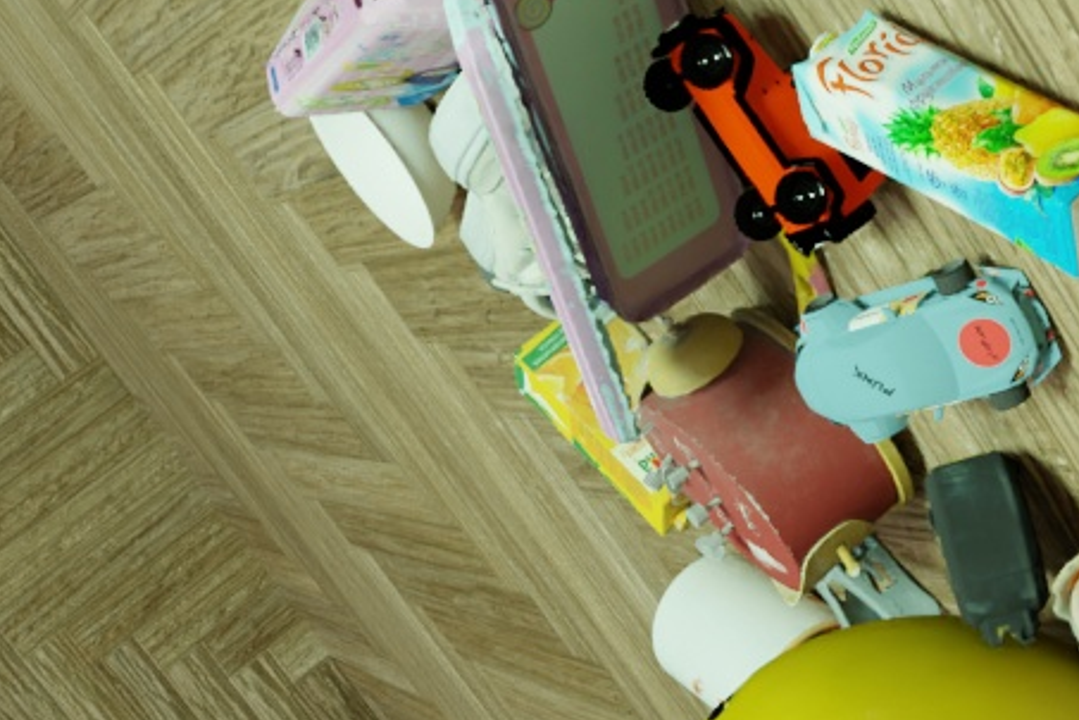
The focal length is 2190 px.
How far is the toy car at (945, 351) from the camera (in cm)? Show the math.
Opposite edges: (797, 390), (1049, 314)
Real size: about 9.7 cm
Apparent size = sqrt((1049 - 797)^2 + (390 - 314)^2) = 263 px
Distance = focal length * real size / apparent size = 2190 * 9.7 / 263 = 80.8 cm
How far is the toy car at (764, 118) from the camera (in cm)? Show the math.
Opposite edges: (661, 34), (846, 237)
Real size: about 10.1 cm
Apparent size = sqrt((846 - 661)^2 + (237 - 34)^2) = 275 px
Distance = focal length * real size / apparent size = 2190 * 10.1 / 275 = 80.4 cm
